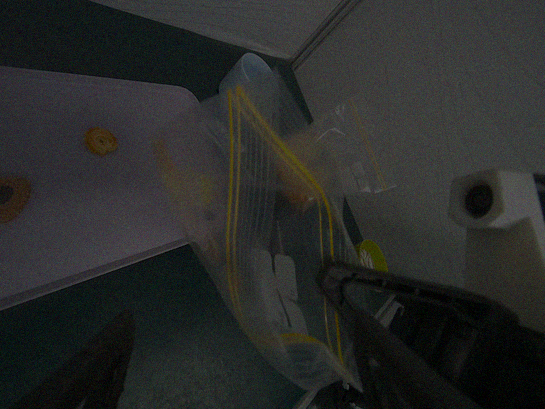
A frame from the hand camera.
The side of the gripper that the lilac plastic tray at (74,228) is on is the left.
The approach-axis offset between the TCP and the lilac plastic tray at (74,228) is 7.0 inches.
